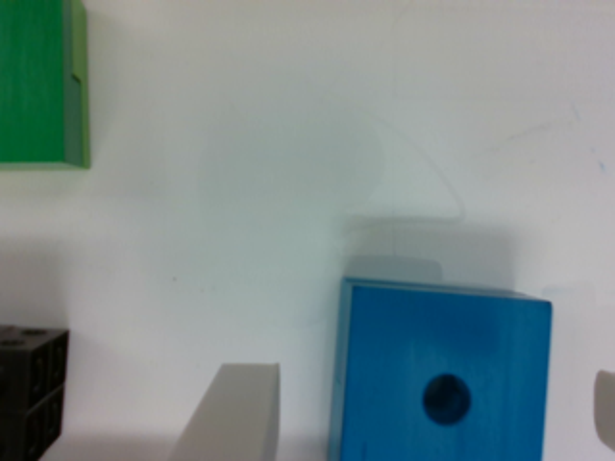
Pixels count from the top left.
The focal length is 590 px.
Say the depth of pixel (379,369). Answer in a sentence. -> It's 0.196 m away.
Which is farther away in this picture, pixel (35,112) or pixel (143,363)? Answer in a sentence. -> Pixel (143,363) is further.
I'd like the distance from the camera to pixel (235,350). Answer in a sentence. -> It's 0.223 m away.
